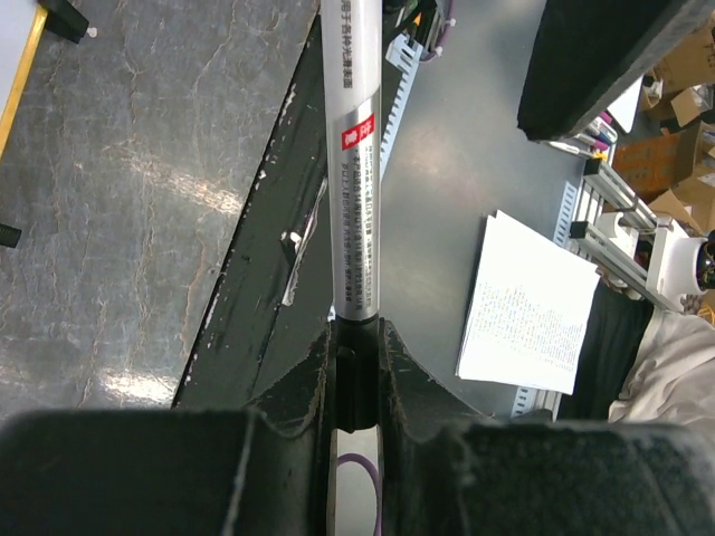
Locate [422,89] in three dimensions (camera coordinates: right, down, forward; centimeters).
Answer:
(6.8, -21.0, 51.1)

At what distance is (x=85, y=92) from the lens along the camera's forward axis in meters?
0.317

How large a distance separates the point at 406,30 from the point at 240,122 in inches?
9.30

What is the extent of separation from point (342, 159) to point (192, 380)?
341mm

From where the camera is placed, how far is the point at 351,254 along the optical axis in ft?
0.307

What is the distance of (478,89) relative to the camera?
1.869ft

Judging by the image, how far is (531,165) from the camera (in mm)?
643

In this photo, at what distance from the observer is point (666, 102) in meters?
2.609

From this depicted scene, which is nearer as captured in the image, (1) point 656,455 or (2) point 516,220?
(1) point 656,455

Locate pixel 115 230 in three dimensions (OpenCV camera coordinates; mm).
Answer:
(-191, -30, 333)

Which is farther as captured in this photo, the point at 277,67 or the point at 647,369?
the point at 647,369

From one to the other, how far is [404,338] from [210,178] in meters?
0.275

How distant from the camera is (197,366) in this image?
14.66 inches

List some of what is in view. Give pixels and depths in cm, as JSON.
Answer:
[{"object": "smooth silver barrel", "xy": [355, 190], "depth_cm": 8.6}]

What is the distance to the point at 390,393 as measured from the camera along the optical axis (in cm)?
8.4

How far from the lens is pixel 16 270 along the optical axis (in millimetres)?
298

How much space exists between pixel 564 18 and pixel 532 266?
1.999 ft

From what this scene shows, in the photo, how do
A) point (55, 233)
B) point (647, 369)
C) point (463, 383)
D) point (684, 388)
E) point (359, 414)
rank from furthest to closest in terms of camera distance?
point (647, 369), point (684, 388), point (463, 383), point (55, 233), point (359, 414)
